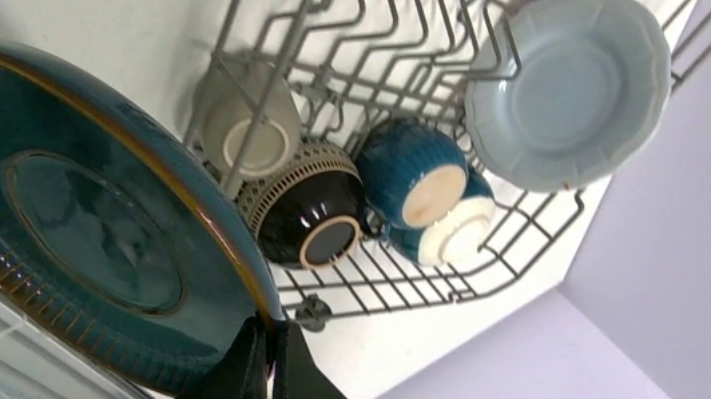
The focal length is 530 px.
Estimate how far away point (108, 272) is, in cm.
19.2
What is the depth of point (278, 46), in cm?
33.7
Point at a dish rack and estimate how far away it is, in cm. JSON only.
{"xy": [381, 36], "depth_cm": 36.9}
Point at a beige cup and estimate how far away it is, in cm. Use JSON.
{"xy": [226, 115], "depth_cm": 29.8}
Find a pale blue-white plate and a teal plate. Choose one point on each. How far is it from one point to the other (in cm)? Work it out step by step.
Pale blue-white plate: at (553, 128), depth ≈ 40.9 cm
Teal plate: at (72, 199), depth ≈ 17.2 cm
Difference in the image plane ≈ 28.9 cm
Depth difference = 40.9 - 17.2 = 23.7 cm
Total distance = √(difference in the image plane² + depth difference²) = √(28.9² + 23.7²) = 37.4 cm
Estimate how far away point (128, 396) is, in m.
0.548
